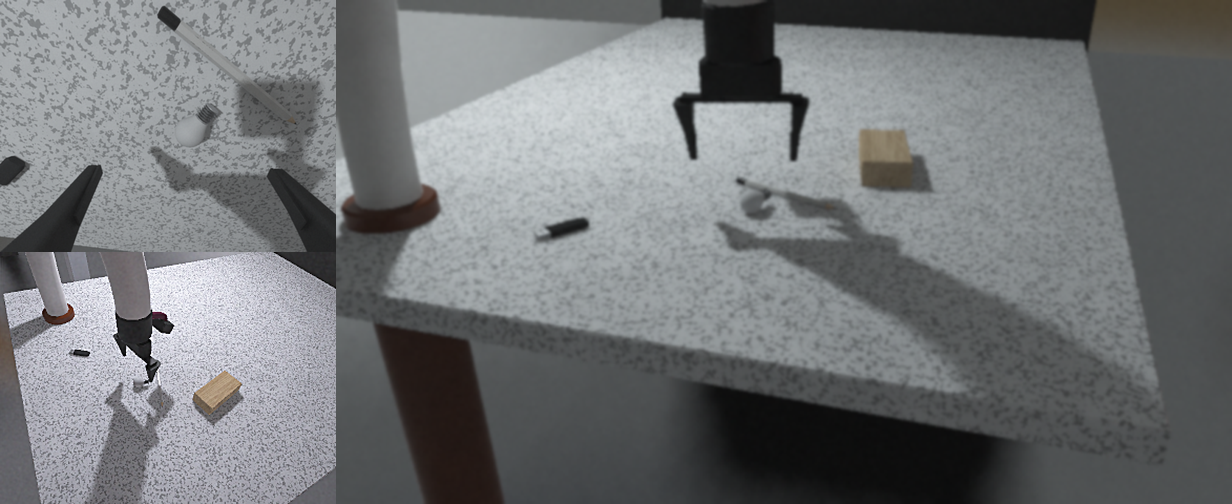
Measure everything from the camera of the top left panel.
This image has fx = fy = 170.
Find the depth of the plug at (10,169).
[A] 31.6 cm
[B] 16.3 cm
[B]
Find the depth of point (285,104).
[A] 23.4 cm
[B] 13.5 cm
[B]
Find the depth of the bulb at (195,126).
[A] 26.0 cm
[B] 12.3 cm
[B]
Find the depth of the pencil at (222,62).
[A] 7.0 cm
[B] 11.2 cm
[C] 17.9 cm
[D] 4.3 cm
[B]
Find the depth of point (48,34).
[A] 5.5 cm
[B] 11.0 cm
[B]
